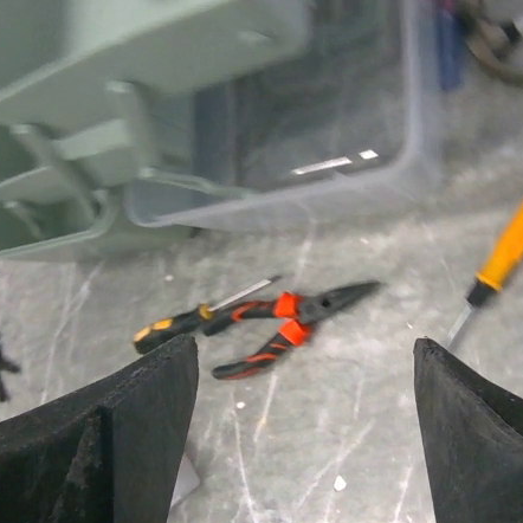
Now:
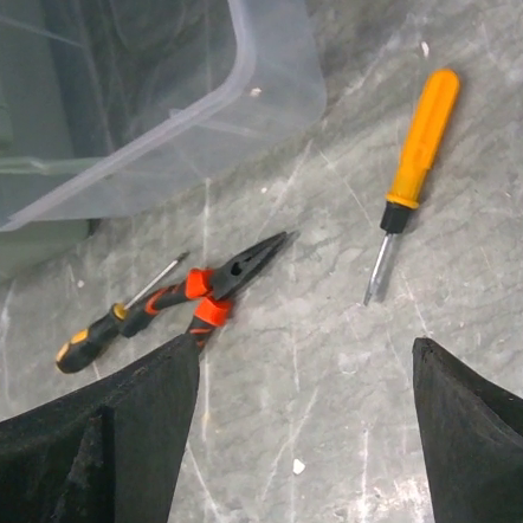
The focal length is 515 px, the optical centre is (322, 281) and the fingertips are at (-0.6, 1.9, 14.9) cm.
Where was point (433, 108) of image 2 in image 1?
out of view
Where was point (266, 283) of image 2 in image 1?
[348, 320]
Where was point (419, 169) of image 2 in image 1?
[509, 260]
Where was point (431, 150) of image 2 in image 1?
out of view
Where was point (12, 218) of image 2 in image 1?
[159, 218]
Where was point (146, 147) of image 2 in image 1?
[306, 195]
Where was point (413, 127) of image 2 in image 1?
[512, 225]
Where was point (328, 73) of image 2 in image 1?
[446, 160]
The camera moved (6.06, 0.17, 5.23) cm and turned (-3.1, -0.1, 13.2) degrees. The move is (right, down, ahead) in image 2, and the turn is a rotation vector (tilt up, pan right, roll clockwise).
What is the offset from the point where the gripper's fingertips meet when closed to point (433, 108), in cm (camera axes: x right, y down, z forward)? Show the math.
Match in image 1: out of view, so can't triangulate
Depth: about 26.5 cm
Right of the camera = (x - centre x) * depth / focal length = (433 - 322) * 26.5 / 515 = 5.7 cm
Down from the camera = (y - centre y) * depth / focal length = (108 - 281) * 26.5 / 515 = -8.9 cm
From the fingertips = (right, down, depth) - fingertips = (5.7, -8.9, 26.5) - (-0.6, 1.9, 14.9) = (6.3, -10.8, 11.6) cm
Between the fingers? no
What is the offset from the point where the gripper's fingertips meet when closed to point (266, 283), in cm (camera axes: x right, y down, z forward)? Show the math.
Match in image 1: (348, 320)
Lens distortion: small
Without the rotation = (348, 320) rotated by (3.1, 0.1, -13.2) degrees = (354, 285)
Parallax in x = 354 - 266 = 88 px
Pixels from centre = 354 - 322 = 32 px
Depth = (focal length * move right - pixels from centre * move ahead) / parallax = (515 * 6.06 - 32 * 5.23) / 88 = (3120.9 - 167.36) / 88 = 2953.54 / 88 = 33.6 cm
Right of the camera = (x - centre x) * depth / focal length = (266 - 322) * 33.6 / 515 = -3.7 cm
Down from the camera = (y - centre y) * depth / focal length = (283 - 281) * 33.6 / 515 = 0.1 cm
From the fingertips = (right, down, depth) - fingertips = (-3.7, 0.1, 33.6) - (-0.6, 1.9, 14.9) = (-3.1, -1.8, 18.7) cm
Between the fingers? no
